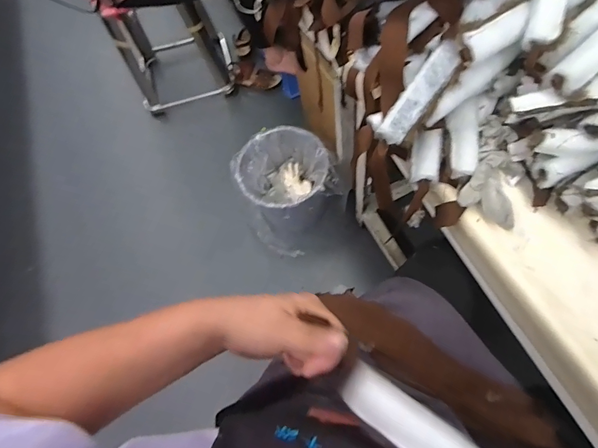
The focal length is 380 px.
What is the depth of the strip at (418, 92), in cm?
44.0
